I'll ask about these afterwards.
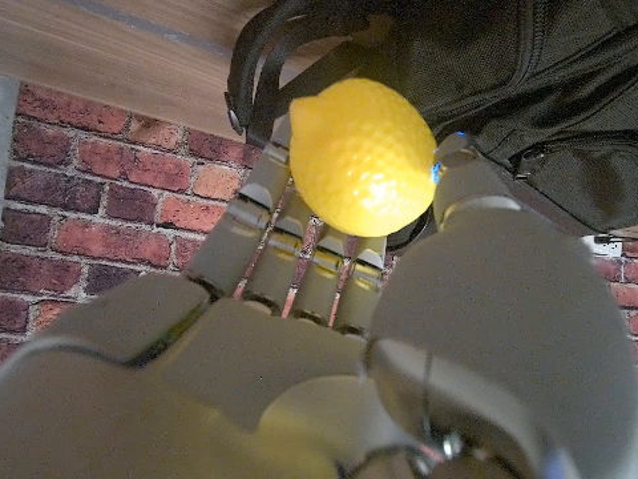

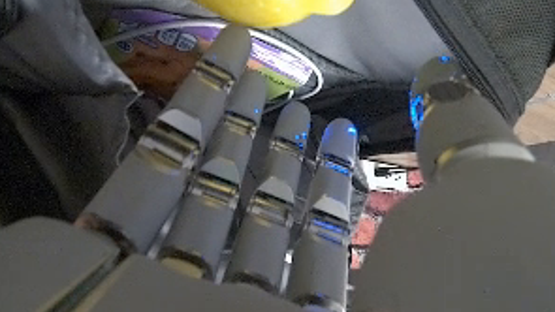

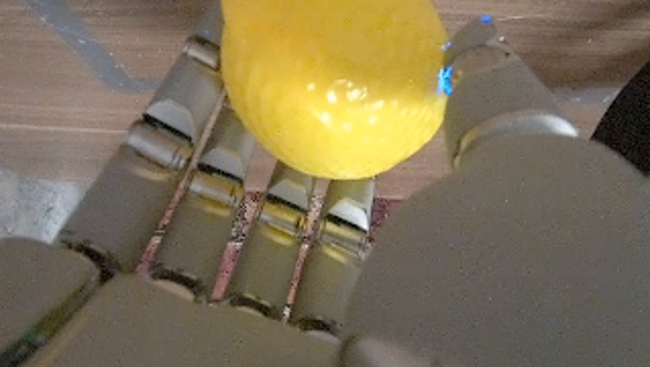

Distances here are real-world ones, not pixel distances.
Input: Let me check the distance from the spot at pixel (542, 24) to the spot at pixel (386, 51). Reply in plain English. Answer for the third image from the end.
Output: The distance separating the spot at pixel (542, 24) and the spot at pixel (386, 51) is roughly 4.3 inches.
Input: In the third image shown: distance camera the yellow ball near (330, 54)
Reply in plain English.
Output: The camera sees the yellow ball near (330, 54) at a depth of 4.1 inches.
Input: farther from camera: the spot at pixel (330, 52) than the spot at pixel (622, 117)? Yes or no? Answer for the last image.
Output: No
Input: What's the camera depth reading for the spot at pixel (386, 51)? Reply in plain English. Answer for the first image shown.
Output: The camera is separated from the spot at pixel (386, 51) by 8.9 inches.
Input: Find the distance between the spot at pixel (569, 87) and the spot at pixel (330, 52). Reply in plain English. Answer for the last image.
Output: The actual distance between the spot at pixel (569, 87) and the spot at pixel (330, 52) is close to 7.1 inches.
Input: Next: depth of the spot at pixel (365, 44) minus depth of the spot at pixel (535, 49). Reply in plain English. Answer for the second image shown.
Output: Depth-wise, the spot at pixel (365, 44) exceeds the spot at pixel (535, 49) by 3.5 inches.
